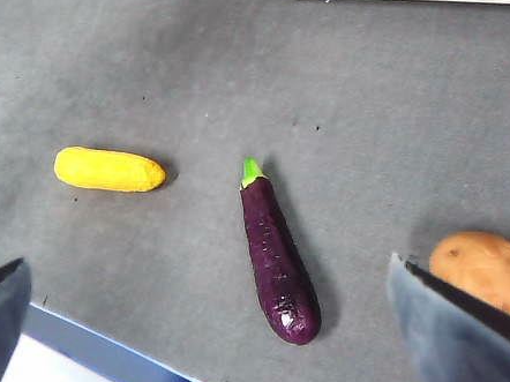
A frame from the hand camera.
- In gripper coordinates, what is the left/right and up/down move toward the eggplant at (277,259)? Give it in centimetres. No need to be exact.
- 5 cm right, then 15 cm down
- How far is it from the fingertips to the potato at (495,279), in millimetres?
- 279 mm
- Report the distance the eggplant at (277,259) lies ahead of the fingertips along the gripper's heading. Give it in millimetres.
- 255 mm
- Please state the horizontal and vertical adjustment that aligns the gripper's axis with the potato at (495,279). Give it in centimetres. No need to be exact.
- 18 cm right, then 12 cm down
